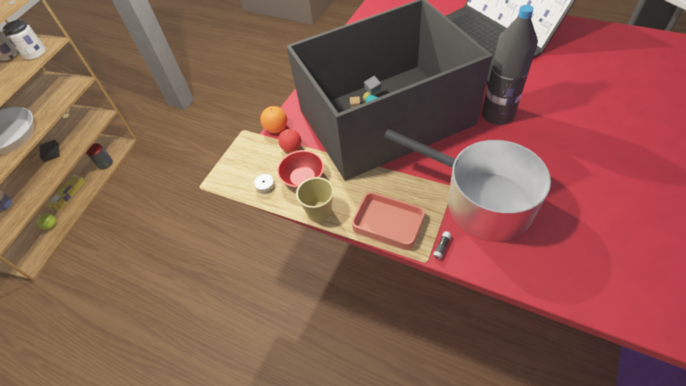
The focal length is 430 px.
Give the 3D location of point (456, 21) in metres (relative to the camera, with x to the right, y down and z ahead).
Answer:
(0.381, -0.576, 1.452)

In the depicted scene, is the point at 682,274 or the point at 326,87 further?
the point at 326,87

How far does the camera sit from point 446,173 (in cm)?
108.6

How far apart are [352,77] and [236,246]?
0.873 meters

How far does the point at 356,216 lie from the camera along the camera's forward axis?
1003 mm

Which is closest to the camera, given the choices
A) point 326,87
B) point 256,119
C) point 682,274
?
point 682,274

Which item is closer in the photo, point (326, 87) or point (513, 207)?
point (513, 207)

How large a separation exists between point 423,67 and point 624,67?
0.583 metres

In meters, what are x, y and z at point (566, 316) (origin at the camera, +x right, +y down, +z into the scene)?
(0.439, 0.242, 0.849)

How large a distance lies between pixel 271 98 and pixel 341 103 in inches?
43.54

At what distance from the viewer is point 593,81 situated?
1240mm

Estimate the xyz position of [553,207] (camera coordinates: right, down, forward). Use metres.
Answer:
(0.487, 0.034, 1.000)

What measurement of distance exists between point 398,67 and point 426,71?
86mm

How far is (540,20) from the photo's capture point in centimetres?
131.1

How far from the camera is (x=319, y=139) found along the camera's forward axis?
1177mm

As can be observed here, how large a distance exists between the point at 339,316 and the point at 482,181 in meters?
0.760

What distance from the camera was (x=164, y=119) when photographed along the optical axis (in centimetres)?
225.4

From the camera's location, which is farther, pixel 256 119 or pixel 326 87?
pixel 256 119

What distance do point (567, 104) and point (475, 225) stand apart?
1.721 feet

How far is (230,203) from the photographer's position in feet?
6.188

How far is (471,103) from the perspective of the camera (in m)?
1.094

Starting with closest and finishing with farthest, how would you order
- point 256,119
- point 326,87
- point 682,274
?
point 682,274, point 326,87, point 256,119

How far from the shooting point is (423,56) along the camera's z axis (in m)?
1.276
